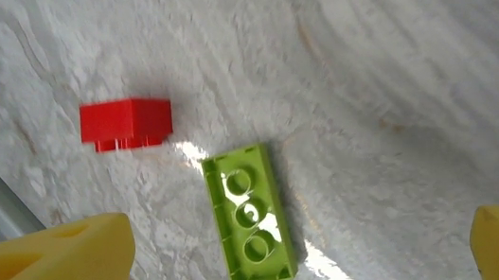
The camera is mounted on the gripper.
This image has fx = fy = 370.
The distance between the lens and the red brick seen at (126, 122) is 17 cm.
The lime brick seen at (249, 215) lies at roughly 18 cm from the camera.
